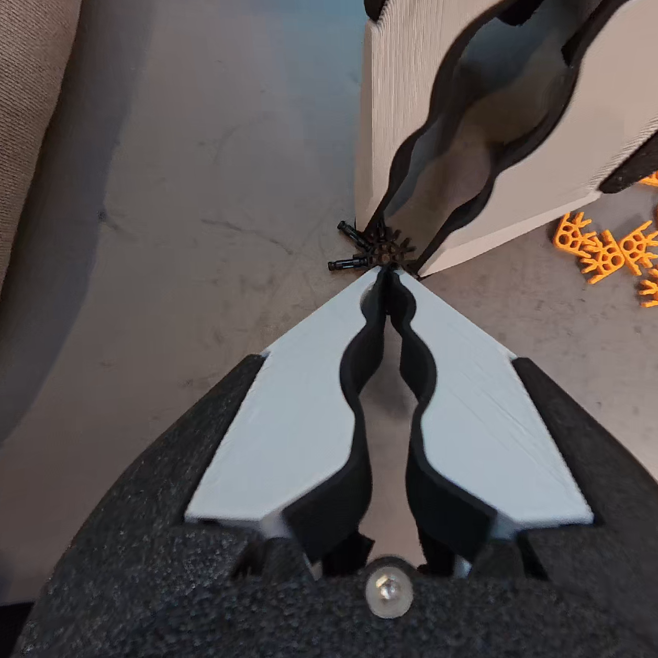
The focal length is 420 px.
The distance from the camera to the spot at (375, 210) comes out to 0.136 meters.
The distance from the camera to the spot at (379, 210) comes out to 0.136 meters.
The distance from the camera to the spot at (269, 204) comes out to 0.161 meters.
